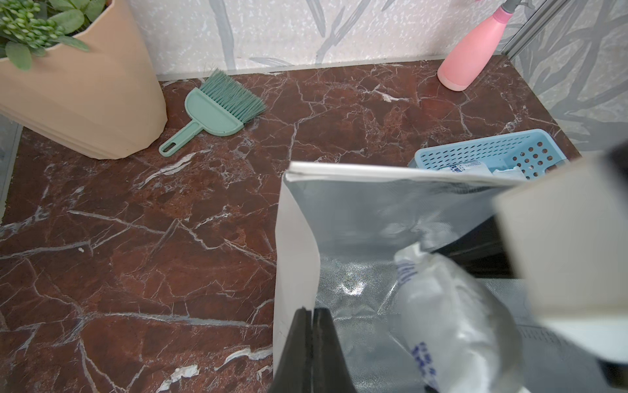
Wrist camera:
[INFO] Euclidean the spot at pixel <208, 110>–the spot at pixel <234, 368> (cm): 39.2
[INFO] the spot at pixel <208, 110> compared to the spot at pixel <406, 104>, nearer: spot at pixel <208, 110>
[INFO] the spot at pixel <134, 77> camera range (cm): 28.6
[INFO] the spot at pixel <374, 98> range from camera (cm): 49.8
